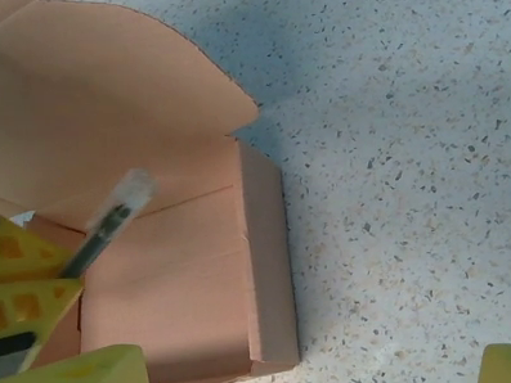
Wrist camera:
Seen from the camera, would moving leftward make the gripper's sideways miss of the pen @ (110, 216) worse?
no

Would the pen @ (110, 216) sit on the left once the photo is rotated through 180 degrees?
no

